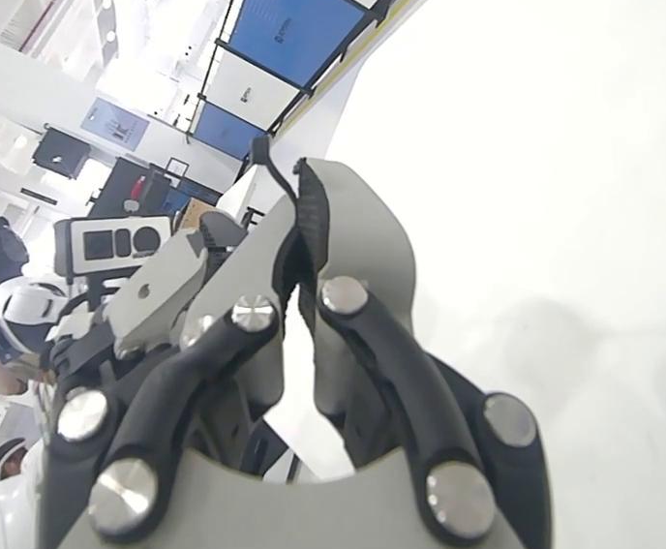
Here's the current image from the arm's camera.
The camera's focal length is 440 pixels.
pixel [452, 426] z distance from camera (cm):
7.3
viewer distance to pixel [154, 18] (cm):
488.8
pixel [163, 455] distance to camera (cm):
7.1
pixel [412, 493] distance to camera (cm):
6.9
